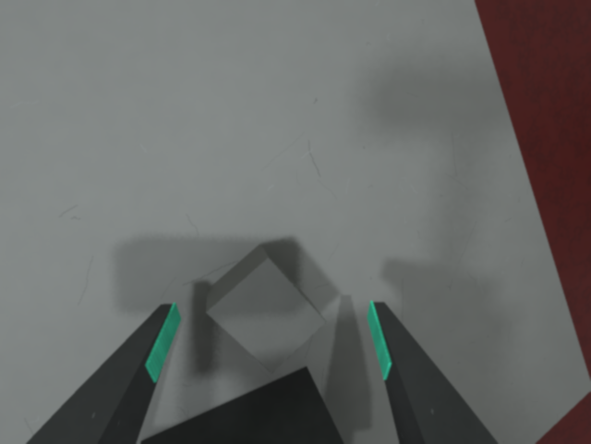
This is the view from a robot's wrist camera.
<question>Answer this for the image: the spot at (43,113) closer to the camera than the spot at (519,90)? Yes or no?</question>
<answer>yes</answer>
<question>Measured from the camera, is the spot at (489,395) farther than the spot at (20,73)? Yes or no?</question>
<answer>yes</answer>
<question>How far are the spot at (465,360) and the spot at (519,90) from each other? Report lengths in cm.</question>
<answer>143.6</answer>
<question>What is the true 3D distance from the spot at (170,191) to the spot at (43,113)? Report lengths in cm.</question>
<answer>6.4</answer>
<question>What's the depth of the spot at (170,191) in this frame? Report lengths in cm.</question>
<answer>15.1</answer>
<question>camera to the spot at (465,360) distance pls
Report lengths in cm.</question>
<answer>23.1</answer>
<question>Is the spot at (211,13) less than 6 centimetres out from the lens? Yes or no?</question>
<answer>no</answer>
